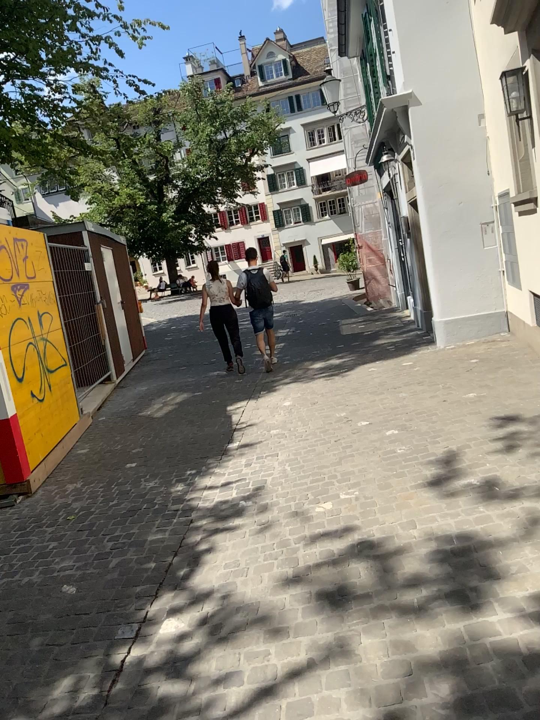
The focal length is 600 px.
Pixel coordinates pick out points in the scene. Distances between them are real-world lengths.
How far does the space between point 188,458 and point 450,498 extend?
7.91 feet

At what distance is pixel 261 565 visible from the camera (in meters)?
2.91

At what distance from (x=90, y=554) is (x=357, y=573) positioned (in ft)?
5.35

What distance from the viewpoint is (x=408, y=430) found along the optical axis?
4.31 m

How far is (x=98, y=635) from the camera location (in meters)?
2.62

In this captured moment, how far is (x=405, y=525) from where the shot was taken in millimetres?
2936

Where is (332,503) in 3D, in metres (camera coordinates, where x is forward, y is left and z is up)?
(3.43, -0.35, -0.83)

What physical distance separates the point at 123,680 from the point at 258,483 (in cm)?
187

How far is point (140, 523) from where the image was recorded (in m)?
3.75

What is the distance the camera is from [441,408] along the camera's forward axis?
461cm

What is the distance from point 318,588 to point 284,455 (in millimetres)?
1934

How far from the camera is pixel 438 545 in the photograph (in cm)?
267

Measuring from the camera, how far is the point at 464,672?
190 cm

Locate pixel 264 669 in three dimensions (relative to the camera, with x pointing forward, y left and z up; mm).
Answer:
(2154, 24, -1116)

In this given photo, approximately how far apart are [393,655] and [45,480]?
3.58 metres

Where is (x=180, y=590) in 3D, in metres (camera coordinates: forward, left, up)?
(2.86, 0.43, -1.11)

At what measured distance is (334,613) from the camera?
238 cm
